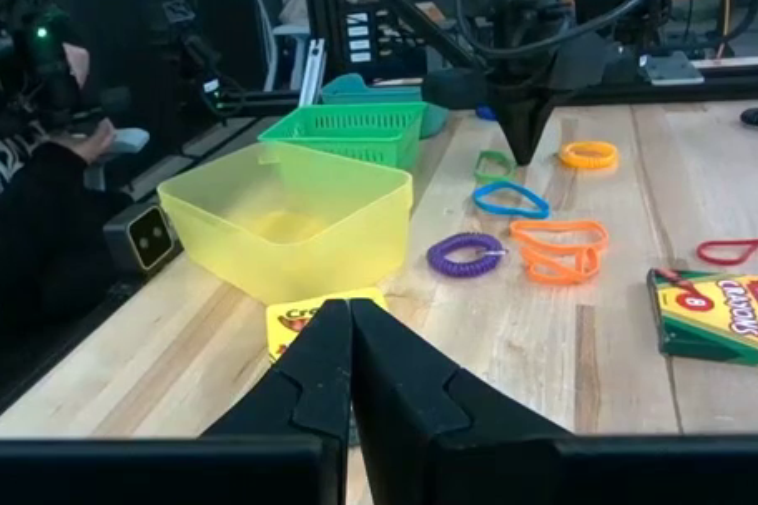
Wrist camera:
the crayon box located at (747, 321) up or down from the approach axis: Down
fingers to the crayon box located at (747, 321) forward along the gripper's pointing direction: 0.158 metres
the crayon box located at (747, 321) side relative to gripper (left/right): Right
